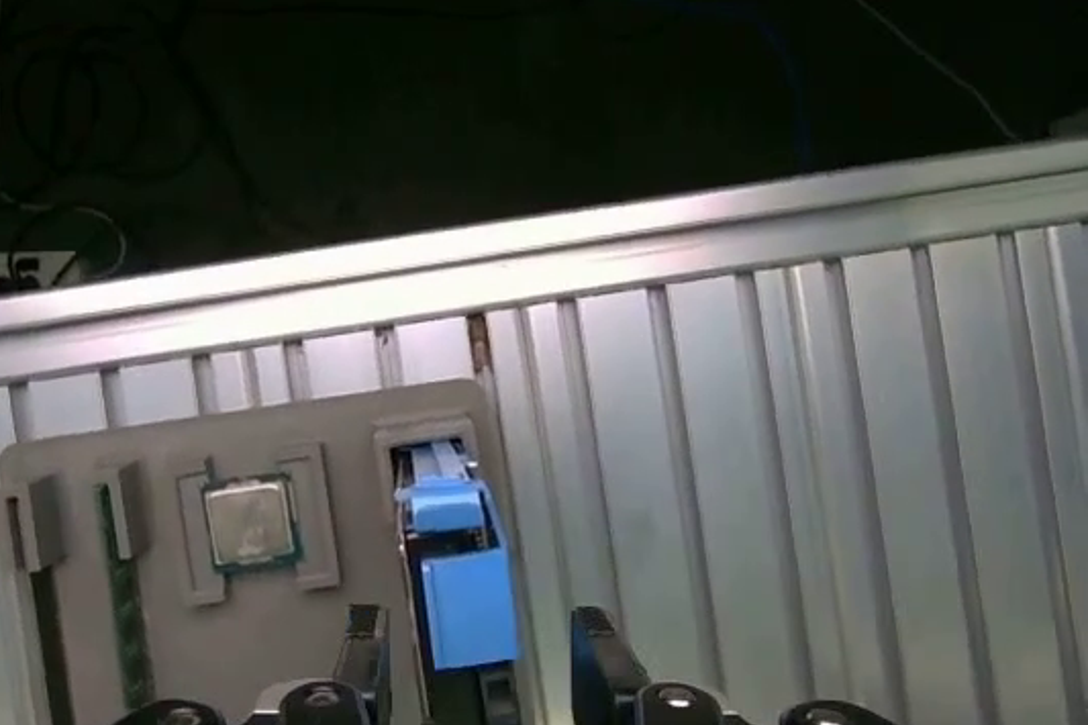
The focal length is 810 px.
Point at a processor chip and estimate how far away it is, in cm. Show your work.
Pixel: (252, 515)
Opposite edges: (244, 481), (257, 566)
Apparent span = √((257 − 244)² + (566 − 481)²) = 86 px
Actual span ≈ 3.5 cm
Depth = focal length × actual span / apparent span = 810 × 3.5 / 86 = 33.0 cm
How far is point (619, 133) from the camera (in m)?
1.188
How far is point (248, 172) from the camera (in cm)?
117.6
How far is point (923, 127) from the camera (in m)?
1.199
